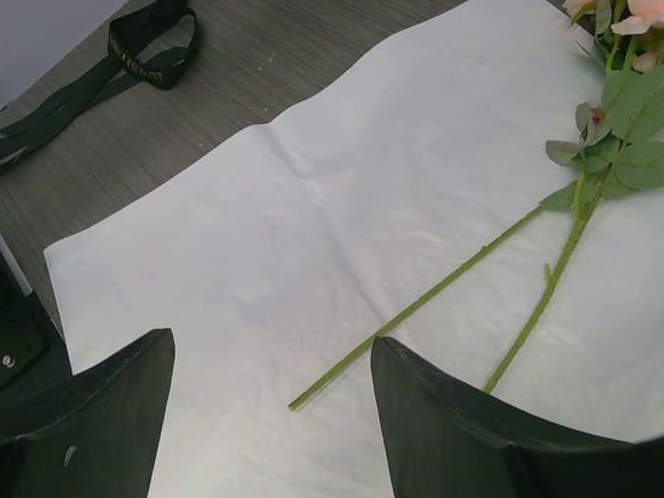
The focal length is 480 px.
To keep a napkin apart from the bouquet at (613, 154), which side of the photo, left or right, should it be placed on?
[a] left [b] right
[a] left
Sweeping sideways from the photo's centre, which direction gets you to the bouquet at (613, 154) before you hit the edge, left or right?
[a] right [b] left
[a] right
